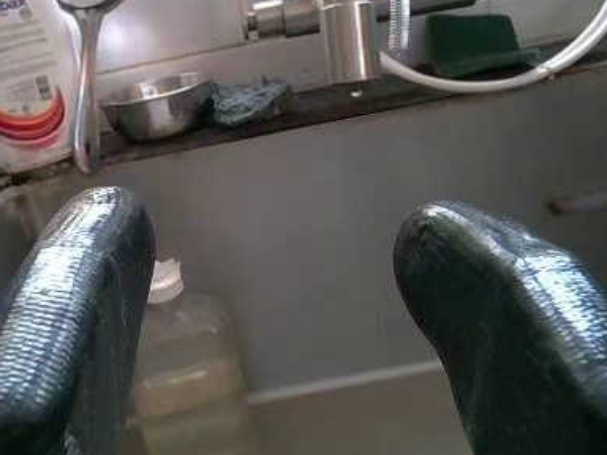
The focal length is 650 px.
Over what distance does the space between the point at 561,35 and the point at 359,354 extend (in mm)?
299

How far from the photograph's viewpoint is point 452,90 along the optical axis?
43.1cm

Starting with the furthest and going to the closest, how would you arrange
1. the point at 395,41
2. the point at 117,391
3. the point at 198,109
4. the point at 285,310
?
the point at 285,310 > the point at 198,109 > the point at 395,41 > the point at 117,391

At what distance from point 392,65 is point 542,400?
1.231 ft

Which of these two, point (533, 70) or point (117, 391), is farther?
point (533, 70)

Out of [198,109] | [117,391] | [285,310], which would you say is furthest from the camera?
[285,310]

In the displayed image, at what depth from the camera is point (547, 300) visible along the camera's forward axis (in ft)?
0.23

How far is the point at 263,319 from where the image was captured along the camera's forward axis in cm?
50.6

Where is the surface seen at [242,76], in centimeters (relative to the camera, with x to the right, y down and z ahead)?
(-4.7, -11.8, 48.8)

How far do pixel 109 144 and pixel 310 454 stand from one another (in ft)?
0.90

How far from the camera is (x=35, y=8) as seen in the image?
1.340 feet

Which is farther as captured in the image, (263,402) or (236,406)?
(263,402)

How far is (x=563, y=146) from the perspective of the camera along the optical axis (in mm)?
474

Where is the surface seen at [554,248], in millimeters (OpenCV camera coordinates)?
(30, 2, 79)

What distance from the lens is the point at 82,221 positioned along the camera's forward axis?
8.0 cm

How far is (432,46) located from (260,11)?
0.14 meters

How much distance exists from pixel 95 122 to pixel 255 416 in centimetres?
26.6

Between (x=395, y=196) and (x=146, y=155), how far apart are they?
185 millimetres

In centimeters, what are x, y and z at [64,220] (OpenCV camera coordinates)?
(-3.2, -0.1, 8.2)

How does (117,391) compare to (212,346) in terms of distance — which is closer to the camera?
(117,391)

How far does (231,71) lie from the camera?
1.599 ft

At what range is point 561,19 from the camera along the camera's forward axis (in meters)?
0.50

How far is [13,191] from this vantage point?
424 mm
